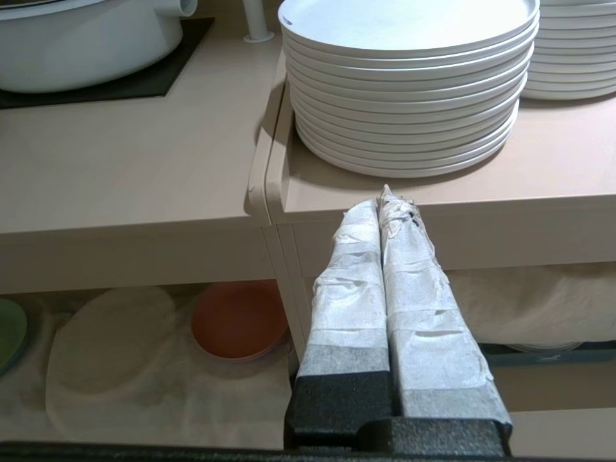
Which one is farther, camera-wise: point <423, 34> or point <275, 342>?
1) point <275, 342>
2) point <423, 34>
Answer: 1)
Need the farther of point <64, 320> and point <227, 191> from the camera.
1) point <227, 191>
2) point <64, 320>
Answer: 2)
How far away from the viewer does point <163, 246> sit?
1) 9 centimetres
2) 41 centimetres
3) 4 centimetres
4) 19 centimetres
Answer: 2)
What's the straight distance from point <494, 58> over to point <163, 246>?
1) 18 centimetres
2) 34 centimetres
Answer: 2)
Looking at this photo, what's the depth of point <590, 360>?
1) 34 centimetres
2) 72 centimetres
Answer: 2)
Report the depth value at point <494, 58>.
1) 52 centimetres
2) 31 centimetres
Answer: 2)
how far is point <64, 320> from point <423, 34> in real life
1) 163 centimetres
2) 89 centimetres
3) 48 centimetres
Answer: 2)
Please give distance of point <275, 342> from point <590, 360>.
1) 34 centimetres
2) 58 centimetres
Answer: 2)
